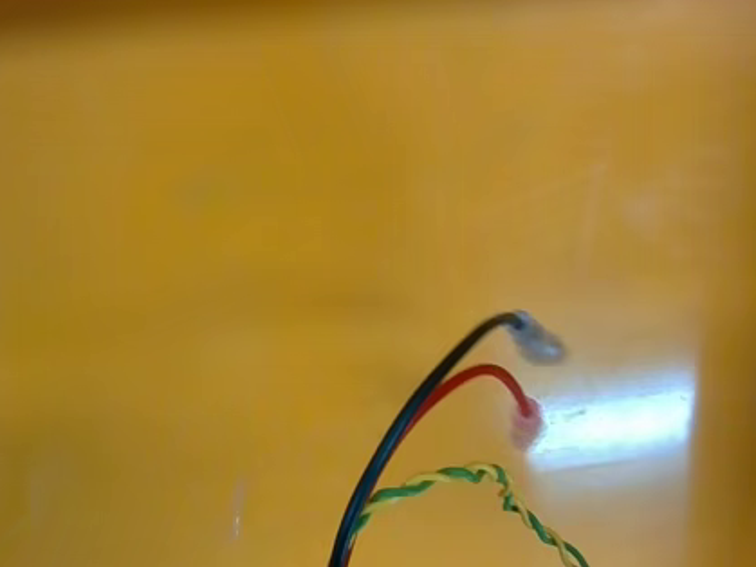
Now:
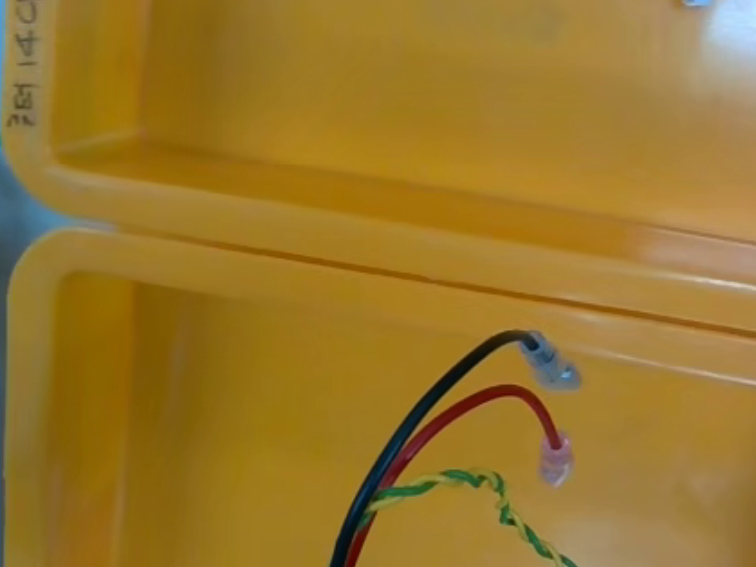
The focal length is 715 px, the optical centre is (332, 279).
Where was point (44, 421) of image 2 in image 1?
out of view
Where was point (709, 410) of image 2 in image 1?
[639, 66]
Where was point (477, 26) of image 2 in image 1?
out of view
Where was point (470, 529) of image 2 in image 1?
[292, 391]
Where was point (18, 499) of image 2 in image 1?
out of view
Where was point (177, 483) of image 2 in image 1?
out of view
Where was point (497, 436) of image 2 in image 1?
[281, 220]
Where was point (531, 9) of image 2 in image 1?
out of view
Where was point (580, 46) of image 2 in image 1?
out of view
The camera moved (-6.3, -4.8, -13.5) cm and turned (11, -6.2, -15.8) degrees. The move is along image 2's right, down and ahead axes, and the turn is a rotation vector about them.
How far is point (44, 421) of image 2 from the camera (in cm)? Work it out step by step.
In image 1: out of view, so can't triangulate
Depth ≈ 24.1 cm
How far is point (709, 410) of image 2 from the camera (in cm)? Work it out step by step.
In image 1: (639, 66)
Lens distortion: small
With the camera's turn undone = (639, 66) rotated by (-11, 6.2, 15.8) degrees = (755, 303)
Parallax in y = 303 − 410 = -107 px
Pixels from centre = 303 − 279 = 24 px
Depth = (focal length × move down − pixels from centre × move ahead) ÷ parallax = (715 × (-4.8) − 24 × (-13.5)) ÷ (-107) = (-3432 − (-324)) ÷ (-107) = -3108 ÷ (-107) = 29.0 cm
